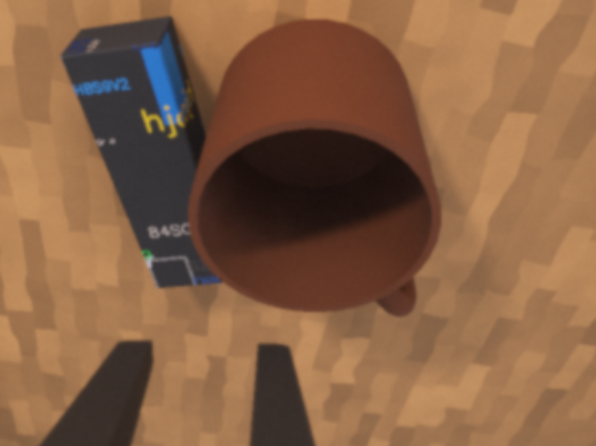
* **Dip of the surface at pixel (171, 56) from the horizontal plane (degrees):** 89 degrees
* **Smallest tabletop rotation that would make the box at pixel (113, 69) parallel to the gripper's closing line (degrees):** 79 degrees
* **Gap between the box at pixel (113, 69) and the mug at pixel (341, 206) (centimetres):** 0.8 centimetres
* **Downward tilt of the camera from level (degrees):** 49 degrees
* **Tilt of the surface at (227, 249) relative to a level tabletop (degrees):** 90 degrees
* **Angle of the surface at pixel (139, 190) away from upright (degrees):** 90 degrees
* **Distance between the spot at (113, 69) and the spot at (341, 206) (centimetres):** 10.9 centimetres
